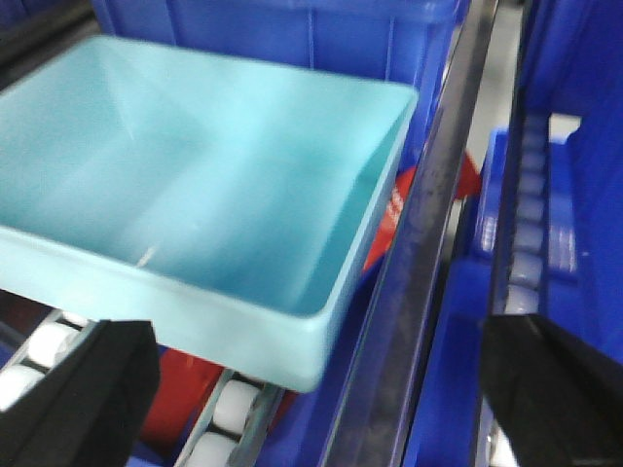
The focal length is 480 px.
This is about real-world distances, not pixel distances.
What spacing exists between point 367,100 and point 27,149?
285 millimetres

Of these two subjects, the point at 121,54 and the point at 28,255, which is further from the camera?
the point at 121,54

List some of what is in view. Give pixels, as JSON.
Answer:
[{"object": "red packet", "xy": [399, 208]}]

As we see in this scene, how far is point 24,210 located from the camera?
405mm

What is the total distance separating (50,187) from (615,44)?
0.525 metres

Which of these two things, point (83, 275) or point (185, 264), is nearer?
point (83, 275)

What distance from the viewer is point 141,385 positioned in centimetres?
10.3

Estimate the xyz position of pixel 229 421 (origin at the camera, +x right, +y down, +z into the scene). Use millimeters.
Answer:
(-50, 128, 301)

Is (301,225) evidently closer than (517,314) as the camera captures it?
No

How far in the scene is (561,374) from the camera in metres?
0.090

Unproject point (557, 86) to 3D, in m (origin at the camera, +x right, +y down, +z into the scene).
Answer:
(0.257, -0.136, 0.505)

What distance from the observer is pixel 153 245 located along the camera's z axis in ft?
1.306

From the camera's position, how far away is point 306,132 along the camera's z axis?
0.444 metres

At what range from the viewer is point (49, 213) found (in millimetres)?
416

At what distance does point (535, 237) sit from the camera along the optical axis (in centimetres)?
41.7

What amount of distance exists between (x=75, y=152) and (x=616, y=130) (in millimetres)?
467

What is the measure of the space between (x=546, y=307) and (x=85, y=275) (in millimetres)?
329

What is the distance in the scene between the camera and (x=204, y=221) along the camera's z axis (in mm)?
415
